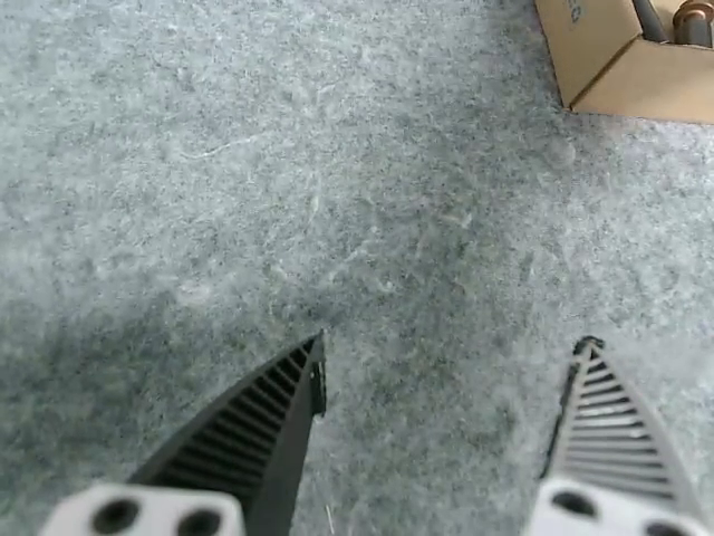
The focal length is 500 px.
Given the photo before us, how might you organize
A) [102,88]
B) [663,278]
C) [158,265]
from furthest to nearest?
[663,278] > [102,88] > [158,265]

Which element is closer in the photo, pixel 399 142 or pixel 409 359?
pixel 409 359

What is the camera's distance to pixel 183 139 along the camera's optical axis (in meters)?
0.204

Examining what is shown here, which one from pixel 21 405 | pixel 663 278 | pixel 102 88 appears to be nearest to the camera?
pixel 21 405

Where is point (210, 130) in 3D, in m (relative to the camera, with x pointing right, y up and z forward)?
(-0.061, 0.056, 0.209)

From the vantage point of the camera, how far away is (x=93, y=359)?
16.8cm

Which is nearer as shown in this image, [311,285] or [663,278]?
[311,285]

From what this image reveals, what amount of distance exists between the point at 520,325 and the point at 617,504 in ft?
0.459

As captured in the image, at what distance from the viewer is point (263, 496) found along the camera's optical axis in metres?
0.084

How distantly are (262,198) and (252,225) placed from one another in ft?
0.041

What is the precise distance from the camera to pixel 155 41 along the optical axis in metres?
0.218

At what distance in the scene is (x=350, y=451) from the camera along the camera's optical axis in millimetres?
175

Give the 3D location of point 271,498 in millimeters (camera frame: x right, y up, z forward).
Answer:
(-15, -40, 88)

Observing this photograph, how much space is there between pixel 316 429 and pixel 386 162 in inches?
4.55

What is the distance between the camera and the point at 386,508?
0.171 meters

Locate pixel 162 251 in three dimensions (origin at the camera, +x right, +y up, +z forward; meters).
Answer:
(-0.072, 0.005, 0.186)

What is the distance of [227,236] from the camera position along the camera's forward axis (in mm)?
193

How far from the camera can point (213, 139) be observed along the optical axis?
207mm

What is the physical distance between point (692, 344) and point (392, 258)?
13.9 cm

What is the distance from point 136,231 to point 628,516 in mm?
173

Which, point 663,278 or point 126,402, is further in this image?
point 663,278

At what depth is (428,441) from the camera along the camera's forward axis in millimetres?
182

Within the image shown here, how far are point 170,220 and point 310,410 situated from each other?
0.350 feet
